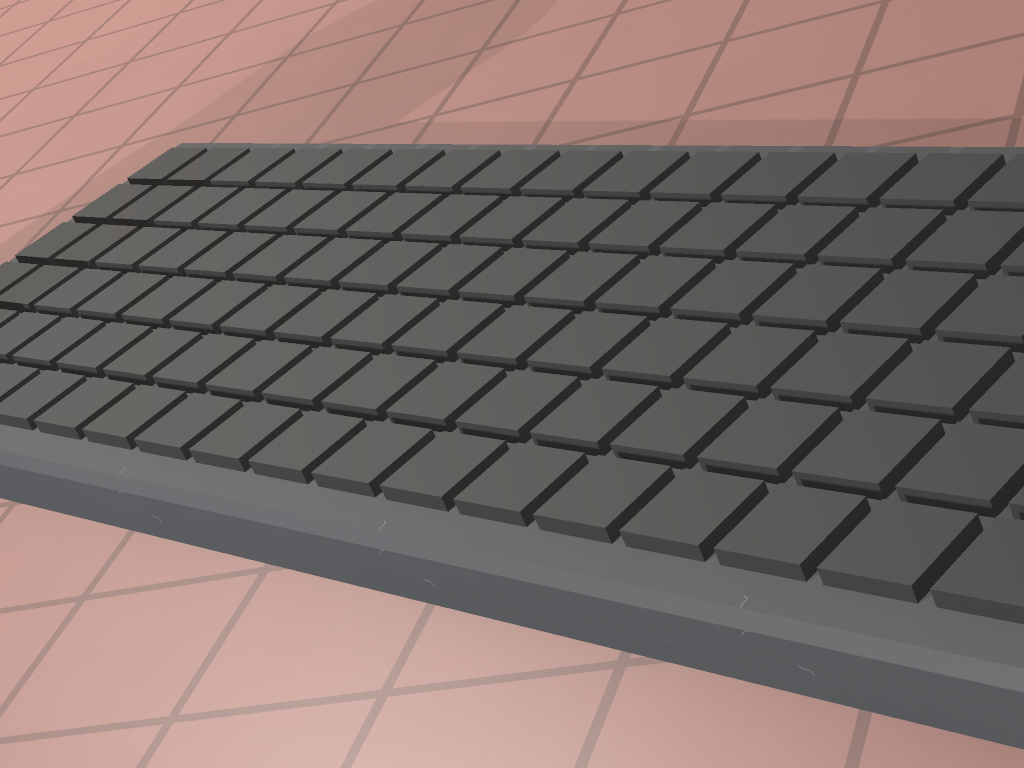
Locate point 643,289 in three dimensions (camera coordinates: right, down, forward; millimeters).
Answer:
(23, -17, 396)

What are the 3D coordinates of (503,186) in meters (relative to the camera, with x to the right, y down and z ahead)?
(-0.002, -0.042, 0.466)

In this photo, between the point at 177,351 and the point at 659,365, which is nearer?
the point at 659,365

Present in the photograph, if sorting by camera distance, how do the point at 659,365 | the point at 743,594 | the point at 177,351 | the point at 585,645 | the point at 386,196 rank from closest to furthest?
the point at 743,594, the point at 585,645, the point at 659,365, the point at 177,351, the point at 386,196

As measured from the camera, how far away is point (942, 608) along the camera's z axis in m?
0.286

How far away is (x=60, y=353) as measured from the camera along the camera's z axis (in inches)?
19.00

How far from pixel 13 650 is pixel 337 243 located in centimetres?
11.7

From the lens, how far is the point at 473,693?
1.107ft

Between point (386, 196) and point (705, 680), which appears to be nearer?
point (705, 680)

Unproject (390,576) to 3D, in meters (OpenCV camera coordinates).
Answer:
(-0.020, 0.032, 0.365)

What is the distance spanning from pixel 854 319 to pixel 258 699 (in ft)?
0.375

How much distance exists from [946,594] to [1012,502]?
19 mm

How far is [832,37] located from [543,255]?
0.413 ft

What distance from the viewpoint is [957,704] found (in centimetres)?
27.9

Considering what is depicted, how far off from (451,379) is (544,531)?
60 millimetres

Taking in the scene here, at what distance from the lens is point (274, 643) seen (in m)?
0.374

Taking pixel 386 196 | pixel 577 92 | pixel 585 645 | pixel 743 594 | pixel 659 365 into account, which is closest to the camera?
pixel 743 594

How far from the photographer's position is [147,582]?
411mm

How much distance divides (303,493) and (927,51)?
0.187m

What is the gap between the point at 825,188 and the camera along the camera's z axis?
1.324 feet

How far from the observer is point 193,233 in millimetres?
517

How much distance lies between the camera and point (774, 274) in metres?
0.381
